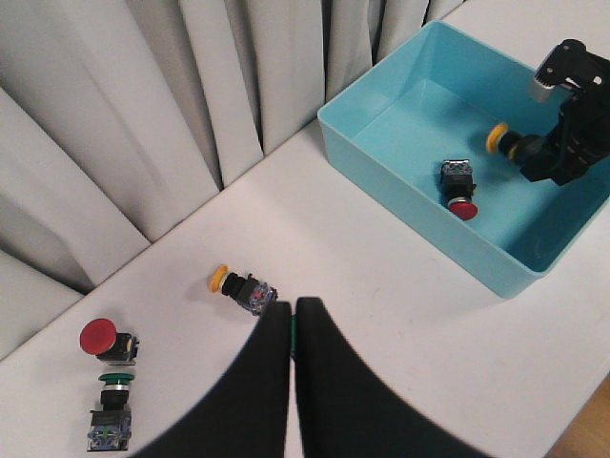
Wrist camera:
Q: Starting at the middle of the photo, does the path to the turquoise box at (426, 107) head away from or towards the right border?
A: Towards
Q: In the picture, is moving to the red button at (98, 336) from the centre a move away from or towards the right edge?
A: Away from
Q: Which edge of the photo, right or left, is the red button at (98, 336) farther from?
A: Right
